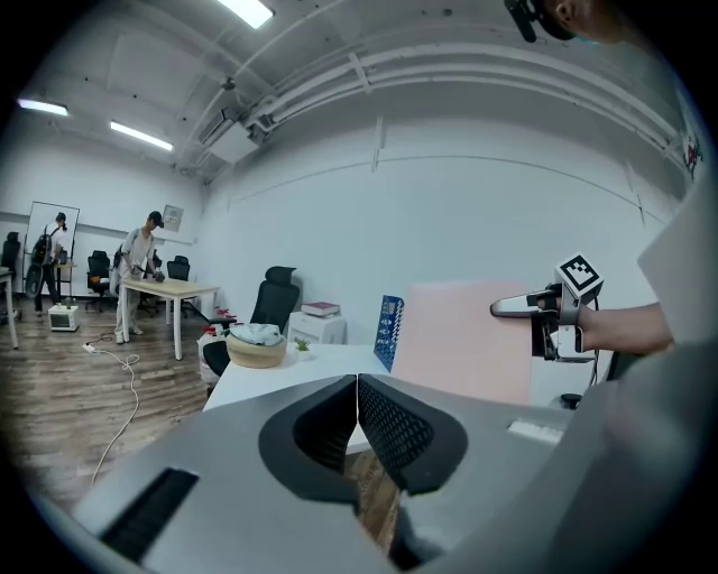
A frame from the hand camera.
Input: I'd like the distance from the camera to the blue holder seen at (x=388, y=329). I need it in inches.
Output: 34.2 inches.
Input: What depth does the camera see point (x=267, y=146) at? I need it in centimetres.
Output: 216.1 centimetres.
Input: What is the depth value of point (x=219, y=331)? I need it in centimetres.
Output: 137.3 centimetres.
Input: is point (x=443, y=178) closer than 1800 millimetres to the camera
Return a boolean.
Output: True
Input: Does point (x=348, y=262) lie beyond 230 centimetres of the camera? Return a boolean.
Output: False
